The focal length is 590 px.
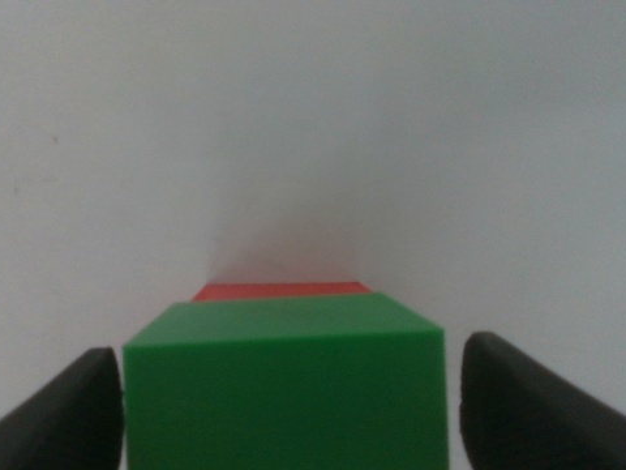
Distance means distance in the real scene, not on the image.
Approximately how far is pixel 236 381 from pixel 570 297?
0.457ft

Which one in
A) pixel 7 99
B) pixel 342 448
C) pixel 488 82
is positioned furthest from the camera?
pixel 488 82

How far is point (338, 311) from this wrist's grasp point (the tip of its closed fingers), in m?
0.019

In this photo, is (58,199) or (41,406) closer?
(41,406)

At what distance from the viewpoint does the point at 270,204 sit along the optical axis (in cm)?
17.7

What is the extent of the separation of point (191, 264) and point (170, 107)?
1.85 inches

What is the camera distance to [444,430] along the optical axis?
0.092 m

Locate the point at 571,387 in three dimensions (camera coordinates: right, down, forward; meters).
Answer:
(0.041, 0.024, 0.096)

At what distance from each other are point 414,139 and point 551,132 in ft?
0.142

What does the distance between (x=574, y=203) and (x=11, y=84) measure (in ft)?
0.575

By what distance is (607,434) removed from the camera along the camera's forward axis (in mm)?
81

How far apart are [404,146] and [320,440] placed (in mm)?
116

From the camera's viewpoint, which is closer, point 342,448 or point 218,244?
point 342,448

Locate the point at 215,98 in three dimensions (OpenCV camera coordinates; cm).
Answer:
(-2.9, -4.1, 17.5)

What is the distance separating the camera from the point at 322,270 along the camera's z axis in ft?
0.588

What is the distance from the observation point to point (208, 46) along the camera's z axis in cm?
17.4

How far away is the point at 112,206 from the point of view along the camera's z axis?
0.564ft

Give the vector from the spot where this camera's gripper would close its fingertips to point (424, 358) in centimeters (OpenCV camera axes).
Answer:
(2.7, -0.5, 0.9)

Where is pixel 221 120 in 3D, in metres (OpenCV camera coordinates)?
(-0.027, -0.034, 0.175)

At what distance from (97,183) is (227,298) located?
5.4 centimetres

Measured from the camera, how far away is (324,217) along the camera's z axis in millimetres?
180

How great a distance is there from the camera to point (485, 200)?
0.189 m

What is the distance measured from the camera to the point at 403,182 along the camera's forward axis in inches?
7.31

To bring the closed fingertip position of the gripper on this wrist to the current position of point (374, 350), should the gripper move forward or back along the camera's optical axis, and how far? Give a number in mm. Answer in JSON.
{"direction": "back", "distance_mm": 29}

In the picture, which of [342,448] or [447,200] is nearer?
[342,448]

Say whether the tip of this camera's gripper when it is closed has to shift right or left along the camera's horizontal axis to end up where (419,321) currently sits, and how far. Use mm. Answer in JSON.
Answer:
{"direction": "right", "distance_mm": 28}

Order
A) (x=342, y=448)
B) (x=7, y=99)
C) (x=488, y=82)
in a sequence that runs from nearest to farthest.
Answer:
(x=342, y=448) → (x=7, y=99) → (x=488, y=82)
